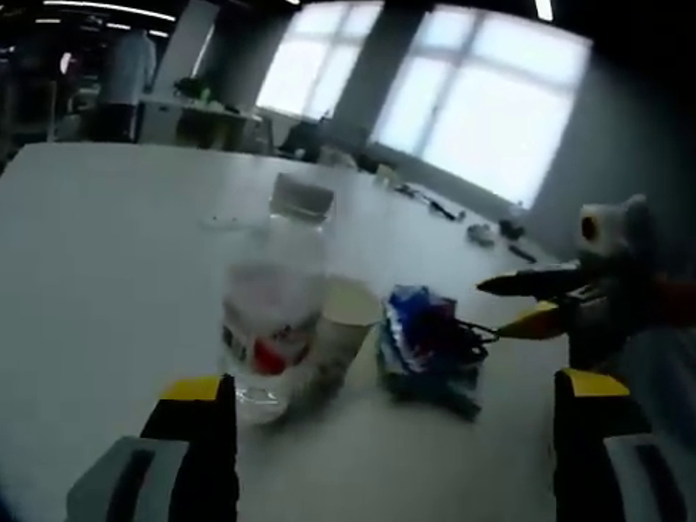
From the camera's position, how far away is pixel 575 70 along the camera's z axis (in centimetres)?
165.0

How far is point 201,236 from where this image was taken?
0.416 m

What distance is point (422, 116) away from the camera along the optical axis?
103.49 inches

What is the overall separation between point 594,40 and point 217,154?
3060 millimetres

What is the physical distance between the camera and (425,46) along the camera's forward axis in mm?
2480

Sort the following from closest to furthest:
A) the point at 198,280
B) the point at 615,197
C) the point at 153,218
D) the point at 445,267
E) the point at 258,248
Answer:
the point at 258,248, the point at 198,280, the point at 153,218, the point at 445,267, the point at 615,197

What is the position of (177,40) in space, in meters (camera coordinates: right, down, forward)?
(-3.077, -3.629, 3.517)

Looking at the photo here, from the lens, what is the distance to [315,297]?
17.1cm

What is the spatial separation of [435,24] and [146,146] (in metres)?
3.062

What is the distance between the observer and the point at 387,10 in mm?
2656

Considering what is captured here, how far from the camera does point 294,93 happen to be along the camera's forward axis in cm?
362.9

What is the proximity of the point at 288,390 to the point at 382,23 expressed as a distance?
3830mm

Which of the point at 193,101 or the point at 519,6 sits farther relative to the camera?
the point at 193,101

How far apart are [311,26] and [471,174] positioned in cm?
321.7

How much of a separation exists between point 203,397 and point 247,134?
136.73 inches

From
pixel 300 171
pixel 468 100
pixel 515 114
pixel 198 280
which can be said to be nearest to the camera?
pixel 198 280

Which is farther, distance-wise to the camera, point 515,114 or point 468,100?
point 468,100

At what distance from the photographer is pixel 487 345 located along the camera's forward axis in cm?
40.6

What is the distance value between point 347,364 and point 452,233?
0.888 m

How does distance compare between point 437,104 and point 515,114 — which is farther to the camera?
point 437,104

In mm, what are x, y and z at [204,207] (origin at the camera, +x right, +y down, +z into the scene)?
(-267, -95, 509)

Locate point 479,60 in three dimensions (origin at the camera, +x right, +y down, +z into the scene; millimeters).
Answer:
(1181, -1885, 2184)

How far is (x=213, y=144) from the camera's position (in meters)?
3.214
